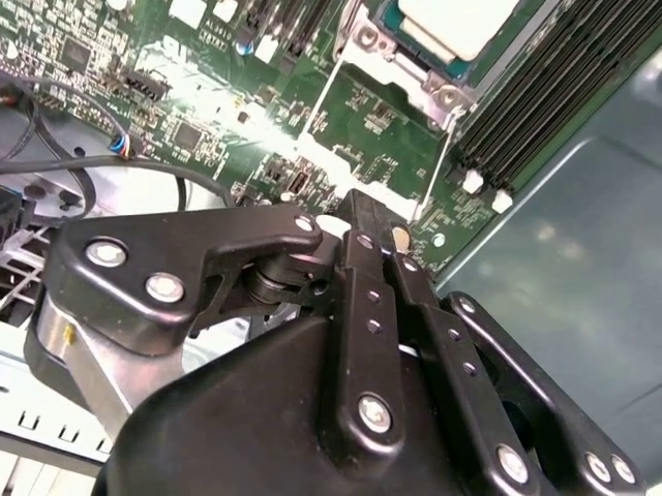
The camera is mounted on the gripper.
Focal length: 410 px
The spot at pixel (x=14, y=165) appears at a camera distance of 19 cm.
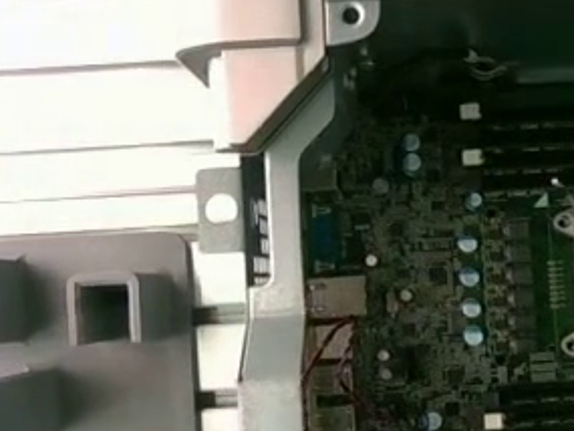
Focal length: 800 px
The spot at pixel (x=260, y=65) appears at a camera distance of 22 cm.
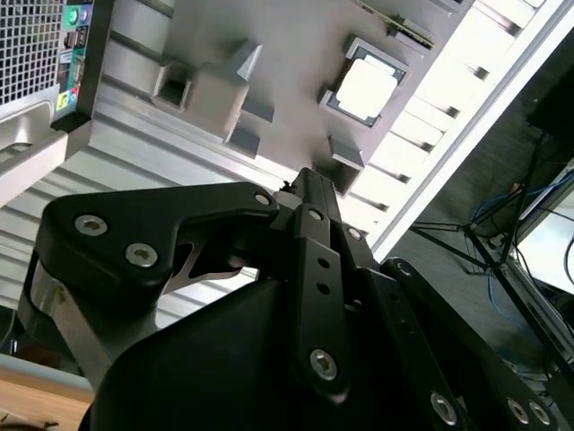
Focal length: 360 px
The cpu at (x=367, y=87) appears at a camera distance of 31 cm.
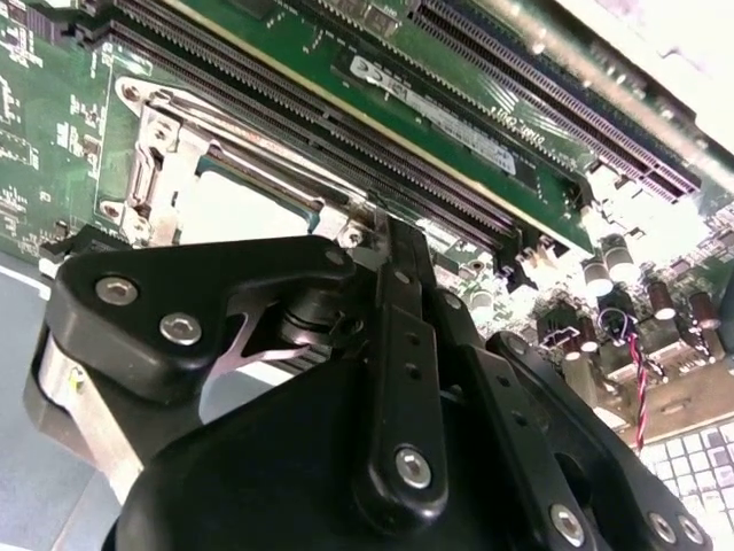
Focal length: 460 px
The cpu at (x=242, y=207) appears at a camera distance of 15 cm.
